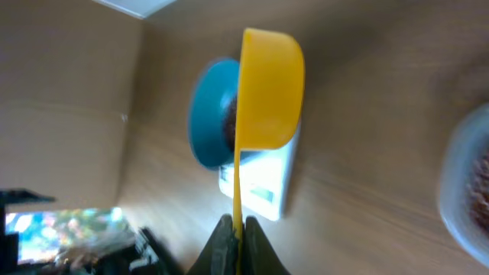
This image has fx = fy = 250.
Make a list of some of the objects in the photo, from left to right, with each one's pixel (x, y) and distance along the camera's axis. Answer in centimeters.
1. teal bowl: [215, 90], 43.8 cm
2. white kitchen scale: [264, 176], 39.7 cm
3. white bowl: [470, 140], 17.8 cm

